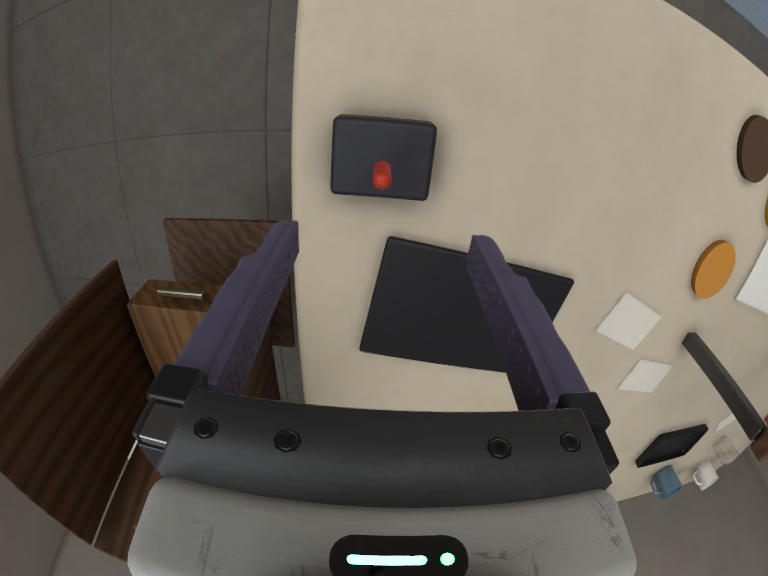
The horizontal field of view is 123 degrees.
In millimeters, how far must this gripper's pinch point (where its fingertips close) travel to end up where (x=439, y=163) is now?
233

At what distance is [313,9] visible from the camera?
0.895ft

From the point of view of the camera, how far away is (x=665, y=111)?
0.31 m

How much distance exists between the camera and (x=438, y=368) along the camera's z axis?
1.726 ft

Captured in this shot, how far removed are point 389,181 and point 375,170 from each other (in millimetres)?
19

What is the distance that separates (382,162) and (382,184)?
3.9 cm

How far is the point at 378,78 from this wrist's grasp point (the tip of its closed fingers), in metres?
0.24

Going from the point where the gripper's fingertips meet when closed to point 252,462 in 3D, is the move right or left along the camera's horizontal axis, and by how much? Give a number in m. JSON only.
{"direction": "left", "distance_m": 0.022}

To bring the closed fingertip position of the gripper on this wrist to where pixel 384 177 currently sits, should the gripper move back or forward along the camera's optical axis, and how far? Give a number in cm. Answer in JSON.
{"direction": "forward", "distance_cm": 9.3}

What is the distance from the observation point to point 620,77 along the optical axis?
0.969 ft

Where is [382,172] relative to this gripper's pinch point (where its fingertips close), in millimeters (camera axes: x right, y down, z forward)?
(-1, -66, 94)

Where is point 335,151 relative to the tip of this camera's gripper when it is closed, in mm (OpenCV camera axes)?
(-47, -109, 157)

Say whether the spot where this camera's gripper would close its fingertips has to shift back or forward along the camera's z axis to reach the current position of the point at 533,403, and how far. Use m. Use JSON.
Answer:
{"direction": "back", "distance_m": 0.078}

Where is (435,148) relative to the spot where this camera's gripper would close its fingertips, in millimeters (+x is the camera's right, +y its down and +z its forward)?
(54, -125, 188)

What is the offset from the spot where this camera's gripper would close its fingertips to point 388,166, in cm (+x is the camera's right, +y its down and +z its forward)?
(0.3, -7.9, 11.8)

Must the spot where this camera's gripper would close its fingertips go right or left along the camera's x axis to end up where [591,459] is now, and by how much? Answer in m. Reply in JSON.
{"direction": "right", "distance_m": 0.039}

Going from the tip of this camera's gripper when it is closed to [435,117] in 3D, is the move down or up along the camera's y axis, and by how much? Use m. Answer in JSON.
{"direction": "up", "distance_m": 0.154}

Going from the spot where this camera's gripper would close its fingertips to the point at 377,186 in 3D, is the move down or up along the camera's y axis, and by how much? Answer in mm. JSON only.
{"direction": "up", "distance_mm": 56}

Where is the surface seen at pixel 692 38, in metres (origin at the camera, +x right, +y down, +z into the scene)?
(0.388, -0.314, 0.248)
